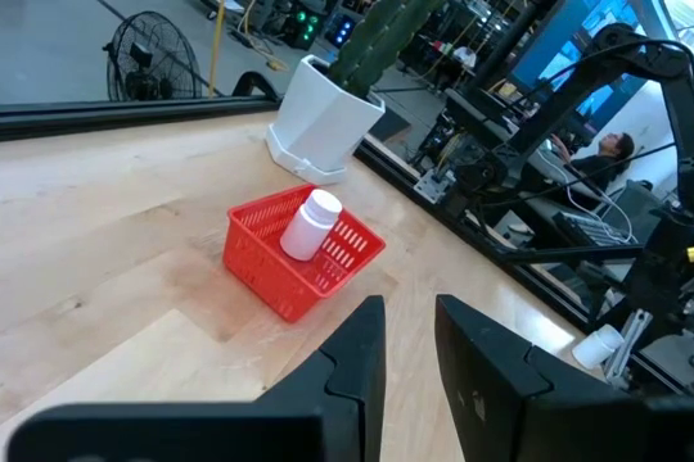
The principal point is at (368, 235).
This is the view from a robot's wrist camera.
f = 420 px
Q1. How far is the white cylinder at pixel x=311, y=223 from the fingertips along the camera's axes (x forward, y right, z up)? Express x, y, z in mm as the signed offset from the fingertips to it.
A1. (307, -67, 30)

